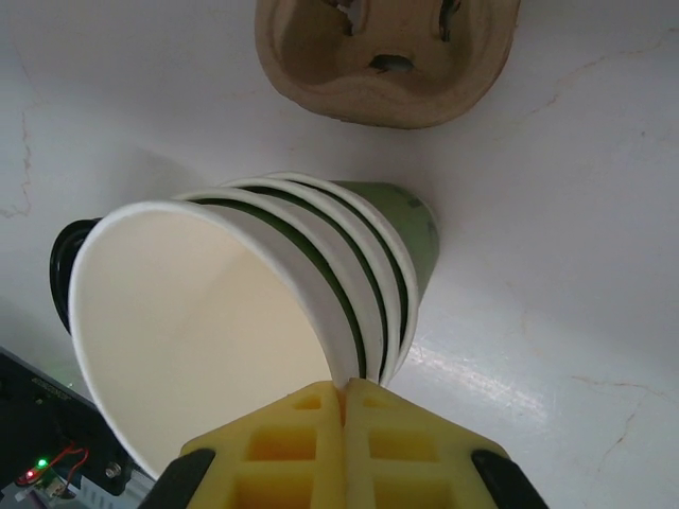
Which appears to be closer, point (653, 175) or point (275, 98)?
point (653, 175)

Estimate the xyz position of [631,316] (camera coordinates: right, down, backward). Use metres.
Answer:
(0.152, 0.032, -0.213)

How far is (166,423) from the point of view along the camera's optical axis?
13.2cm

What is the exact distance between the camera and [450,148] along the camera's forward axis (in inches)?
8.83

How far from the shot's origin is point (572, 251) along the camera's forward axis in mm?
216

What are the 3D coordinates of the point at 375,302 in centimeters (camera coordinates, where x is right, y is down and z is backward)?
(1.0, 1.3, -11.7)

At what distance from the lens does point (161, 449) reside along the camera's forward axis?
127mm

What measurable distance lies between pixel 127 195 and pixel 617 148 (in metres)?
0.310

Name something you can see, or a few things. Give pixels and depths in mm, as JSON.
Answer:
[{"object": "brown cardboard carrier", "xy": [387, 52], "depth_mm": 204}]

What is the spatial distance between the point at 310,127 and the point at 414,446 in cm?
20.9

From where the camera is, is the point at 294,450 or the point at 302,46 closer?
the point at 294,450

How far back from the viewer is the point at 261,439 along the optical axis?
70mm

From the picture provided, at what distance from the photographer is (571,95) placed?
200 millimetres

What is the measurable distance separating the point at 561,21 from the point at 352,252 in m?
0.168

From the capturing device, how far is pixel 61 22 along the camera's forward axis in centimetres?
29.2

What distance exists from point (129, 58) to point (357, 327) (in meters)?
0.272

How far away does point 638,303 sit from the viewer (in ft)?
0.692

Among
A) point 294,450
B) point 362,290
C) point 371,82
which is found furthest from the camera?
point 371,82
